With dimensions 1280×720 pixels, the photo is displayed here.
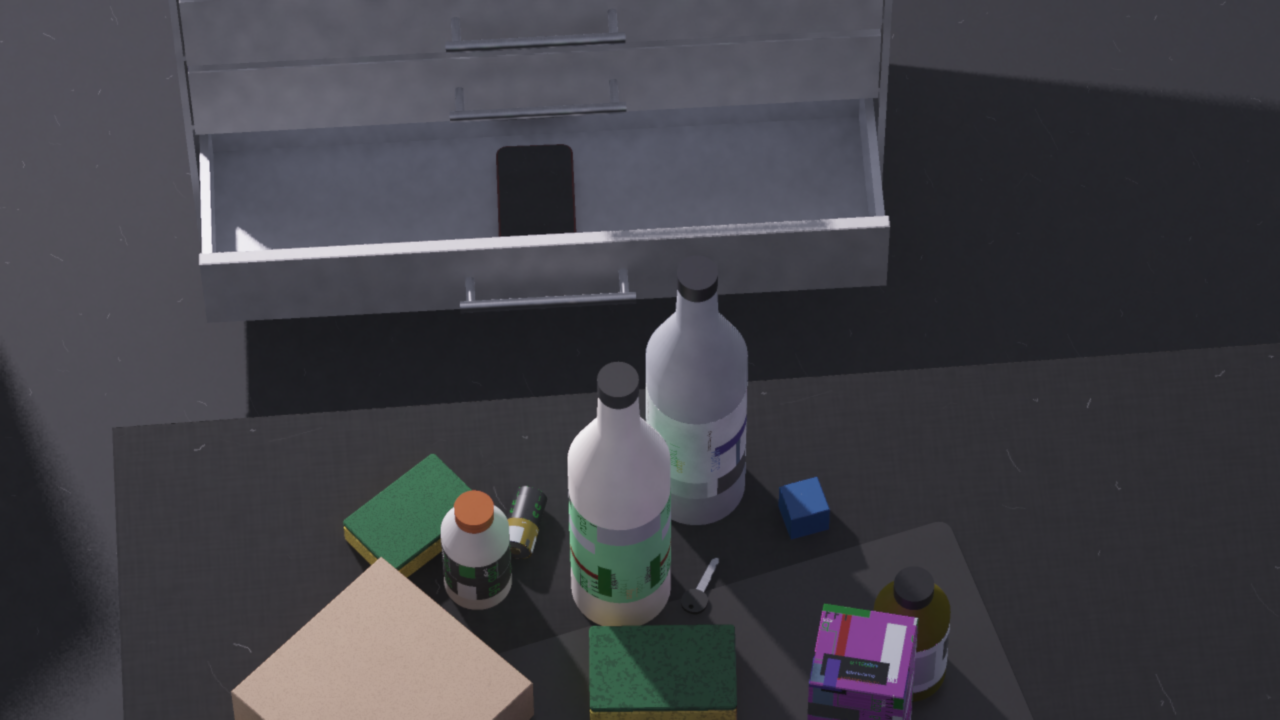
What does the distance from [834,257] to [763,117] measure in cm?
20.0

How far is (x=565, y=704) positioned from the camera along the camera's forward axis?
14.267 feet

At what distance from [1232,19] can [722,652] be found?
1.49 meters

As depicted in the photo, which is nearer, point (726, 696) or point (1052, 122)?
point (726, 696)

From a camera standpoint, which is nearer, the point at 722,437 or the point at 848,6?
the point at 722,437

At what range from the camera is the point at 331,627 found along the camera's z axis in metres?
4.33

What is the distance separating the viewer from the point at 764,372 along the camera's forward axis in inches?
212.66

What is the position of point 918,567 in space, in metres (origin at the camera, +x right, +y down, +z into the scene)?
(0.206, 0.154, 4.260)

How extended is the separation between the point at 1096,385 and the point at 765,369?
93.8cm

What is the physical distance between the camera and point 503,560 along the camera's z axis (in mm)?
4351

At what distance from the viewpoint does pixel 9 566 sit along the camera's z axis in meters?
5.29

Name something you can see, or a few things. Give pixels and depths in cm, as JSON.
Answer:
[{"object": "battery", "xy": [525, 520], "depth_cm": 440.5}, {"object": "bottle", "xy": [476, 552], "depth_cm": 432.5}]

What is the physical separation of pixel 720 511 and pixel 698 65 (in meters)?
0.89

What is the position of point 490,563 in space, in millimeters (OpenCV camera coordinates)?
(-113, 153, 4338)

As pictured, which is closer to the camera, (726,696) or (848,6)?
(726,696)

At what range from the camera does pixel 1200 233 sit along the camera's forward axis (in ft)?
17.98

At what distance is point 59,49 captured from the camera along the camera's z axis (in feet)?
18.37

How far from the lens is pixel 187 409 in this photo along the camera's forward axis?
5383 mm
